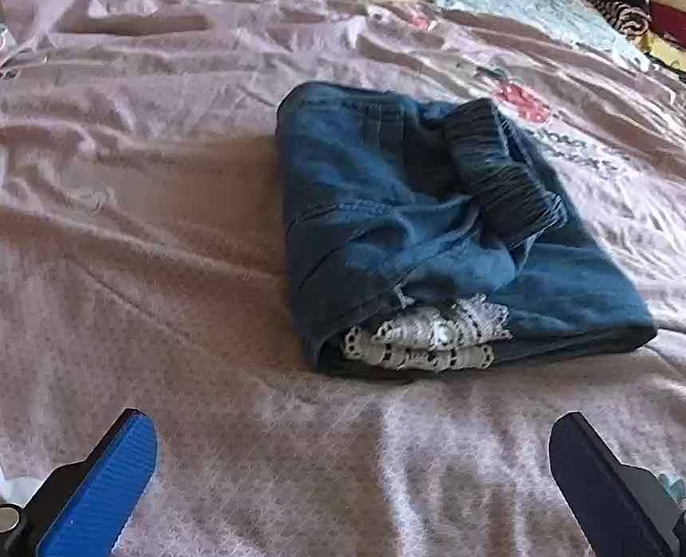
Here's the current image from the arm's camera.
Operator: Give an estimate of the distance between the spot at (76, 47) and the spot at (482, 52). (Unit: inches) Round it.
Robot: 17 inches
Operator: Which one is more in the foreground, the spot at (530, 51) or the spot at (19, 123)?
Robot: the spot at (19, 123)
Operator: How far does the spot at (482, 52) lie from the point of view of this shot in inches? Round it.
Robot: 20 inches
